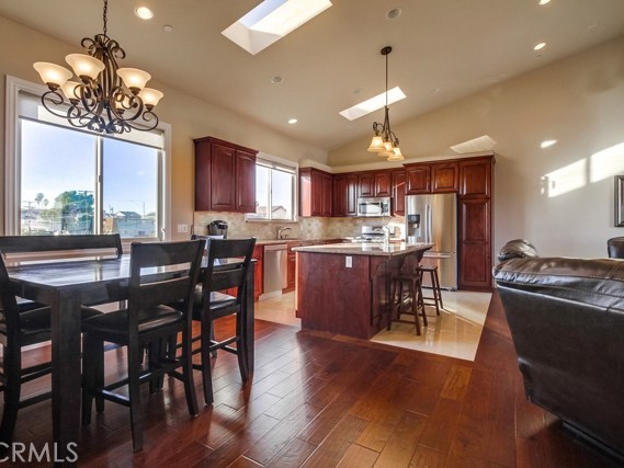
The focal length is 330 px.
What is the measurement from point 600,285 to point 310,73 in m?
4.13

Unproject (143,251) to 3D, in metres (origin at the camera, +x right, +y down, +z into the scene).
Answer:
(-0.80, 0.08, 1.58)

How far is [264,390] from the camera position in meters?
2.21

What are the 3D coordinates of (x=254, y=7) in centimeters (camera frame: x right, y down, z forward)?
(-53, -211, 309)

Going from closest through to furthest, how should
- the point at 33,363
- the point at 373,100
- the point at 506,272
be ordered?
the point at 506,272 < the point at 33,363 < the point at 373,100

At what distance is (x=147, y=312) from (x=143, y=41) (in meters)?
2.84

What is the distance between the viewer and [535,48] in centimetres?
492

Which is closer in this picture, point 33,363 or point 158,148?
point 33,363

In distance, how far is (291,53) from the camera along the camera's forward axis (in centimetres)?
398

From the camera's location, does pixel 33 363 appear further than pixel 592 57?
No

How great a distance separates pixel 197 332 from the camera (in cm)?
342

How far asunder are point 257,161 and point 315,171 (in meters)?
1.48

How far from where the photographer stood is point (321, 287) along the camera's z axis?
3.51 m

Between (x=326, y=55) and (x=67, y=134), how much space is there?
3009 mm

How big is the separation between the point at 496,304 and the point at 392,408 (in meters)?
3.42

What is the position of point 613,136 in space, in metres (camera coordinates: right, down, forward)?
(4.71, -1.52, 5.14)

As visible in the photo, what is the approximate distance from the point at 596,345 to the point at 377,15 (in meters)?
3.66

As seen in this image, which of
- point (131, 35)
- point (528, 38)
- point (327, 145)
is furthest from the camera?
point (327, 145)

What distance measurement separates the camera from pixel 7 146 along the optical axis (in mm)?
2844

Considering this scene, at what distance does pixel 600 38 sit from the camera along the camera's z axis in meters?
5.06

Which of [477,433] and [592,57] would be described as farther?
[592,57]

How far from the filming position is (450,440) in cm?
169

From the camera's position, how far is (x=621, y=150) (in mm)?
5104
